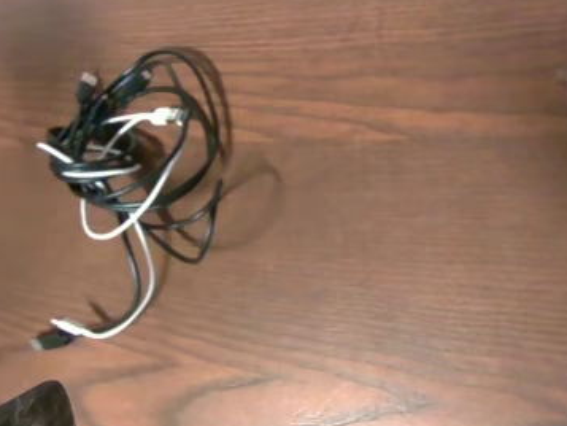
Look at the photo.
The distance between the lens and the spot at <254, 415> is 36.4 centimetres.
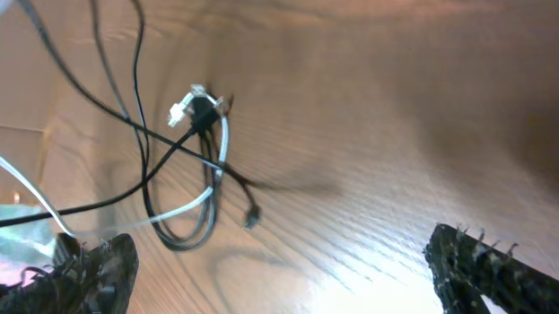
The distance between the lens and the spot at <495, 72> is 14.3 centimetres.
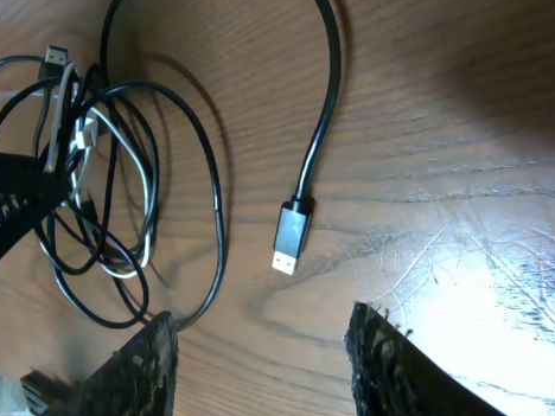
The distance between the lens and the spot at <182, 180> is 24.7 centimetres.
